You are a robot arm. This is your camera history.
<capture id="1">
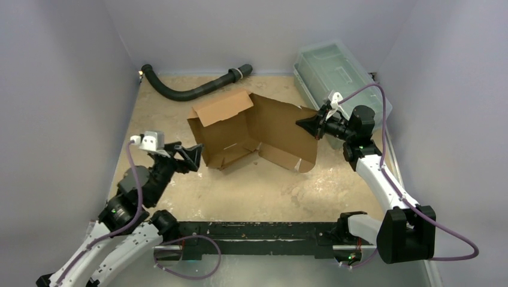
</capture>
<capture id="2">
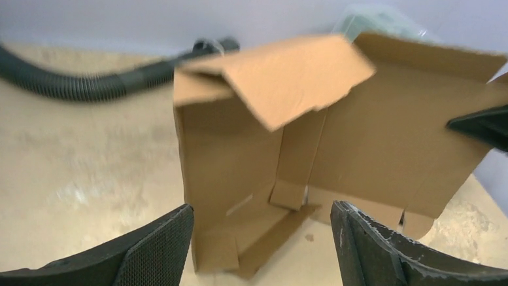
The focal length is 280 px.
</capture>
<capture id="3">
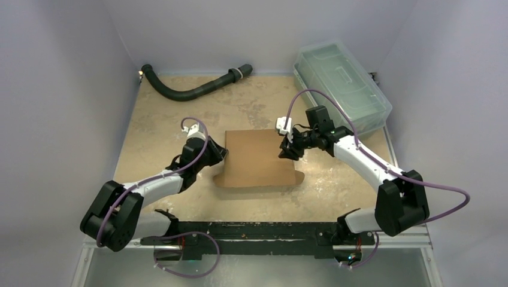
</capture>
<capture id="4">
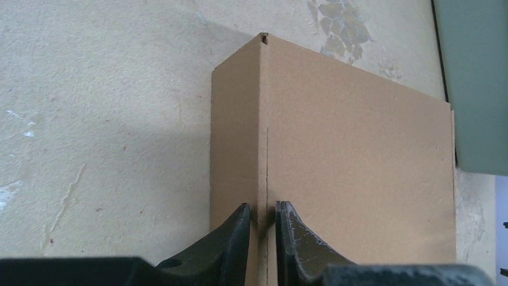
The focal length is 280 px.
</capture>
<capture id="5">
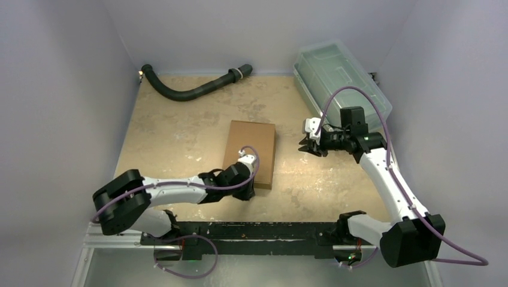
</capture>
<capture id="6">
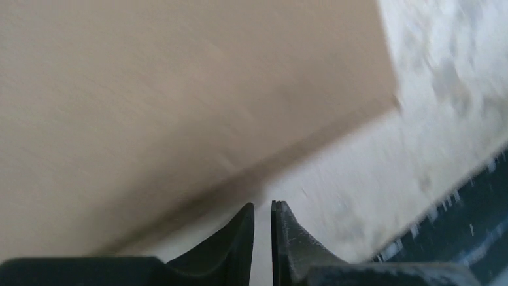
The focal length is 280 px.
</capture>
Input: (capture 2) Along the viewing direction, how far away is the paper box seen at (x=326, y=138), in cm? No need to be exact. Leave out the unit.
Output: 45
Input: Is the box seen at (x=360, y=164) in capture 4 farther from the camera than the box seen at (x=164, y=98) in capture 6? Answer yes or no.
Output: Yes.
